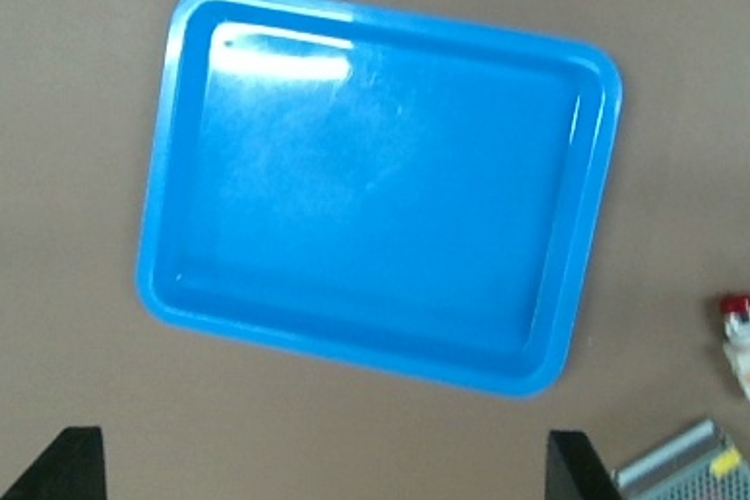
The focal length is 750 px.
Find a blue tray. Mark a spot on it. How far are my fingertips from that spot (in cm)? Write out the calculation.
Where the fingertips would meet: pixel (325, 472), depth ≈ 16.4 cm
Blue tray: pixel (376, 190), depth ≈ 57.9 cm
Forward = object depth - fingertip depth = 57.9 - 16.4 = 41.5 cm
Right of the fingertips ≈ 1.4 cm
Down from the fingertips ≈ -6.1 cm
Total distance = √(forward² + right² + down²) = √(41.5² + 1.4² + (-6.1)²) = 42.0 cm
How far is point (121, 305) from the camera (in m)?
0.61
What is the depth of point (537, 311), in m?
0.57
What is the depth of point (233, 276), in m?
0.60
